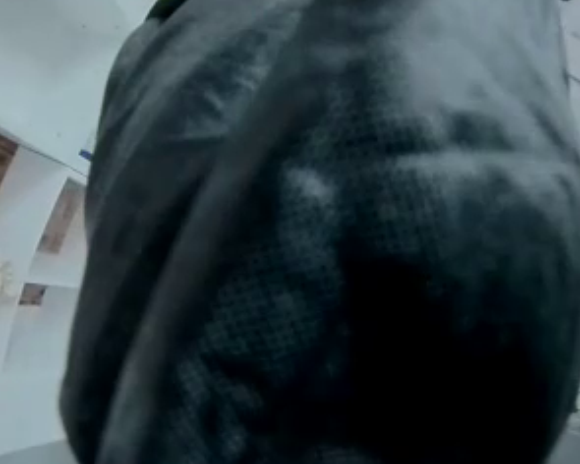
(1) how far between the point at (46, 231) and the point at (65, 126)
Give it in centimetres. Reply in plain English.
Solution: Around 45.2 cm, point to point.
(2) How far is the point at (65, 126) from me, looking through this camera (centimetres)? Reply in plain English.
Solution: Around 54.9 cm.
(3) How far back from the lens is the point at (63, 130) (centimetres)? Reply in plain English.
Solution: Looks like 54.6 cm.
